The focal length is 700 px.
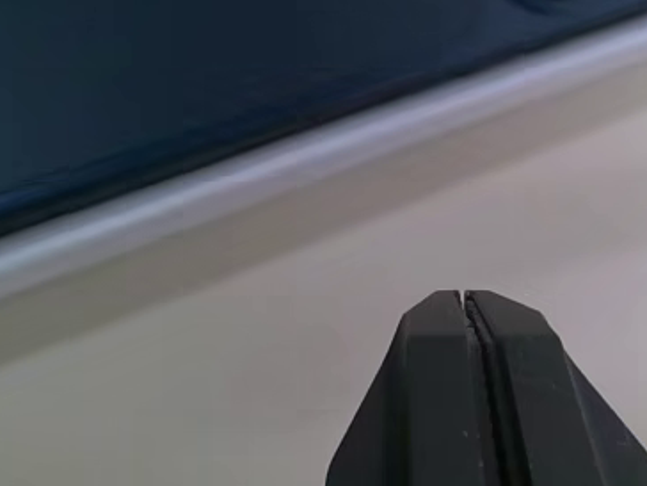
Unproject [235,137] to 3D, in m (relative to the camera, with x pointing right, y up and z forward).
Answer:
(-0.013, 0.016, 0.111)

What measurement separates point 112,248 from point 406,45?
2.29 inches

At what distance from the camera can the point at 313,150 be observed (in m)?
0.12

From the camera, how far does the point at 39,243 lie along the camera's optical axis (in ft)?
0.36

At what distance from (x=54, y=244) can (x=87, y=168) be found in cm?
1.3

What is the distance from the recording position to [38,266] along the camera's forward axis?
11.0cm

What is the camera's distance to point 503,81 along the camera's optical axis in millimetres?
124

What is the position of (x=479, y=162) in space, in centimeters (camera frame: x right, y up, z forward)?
(3.1, 1.6, 13.8)

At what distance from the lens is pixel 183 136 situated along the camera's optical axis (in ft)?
0.36

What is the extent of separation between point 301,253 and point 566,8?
0.217ft

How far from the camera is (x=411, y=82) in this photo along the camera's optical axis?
0.12m

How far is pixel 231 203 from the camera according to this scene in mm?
117

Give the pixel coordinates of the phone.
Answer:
[199, 38]

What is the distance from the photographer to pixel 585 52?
0.416 feet
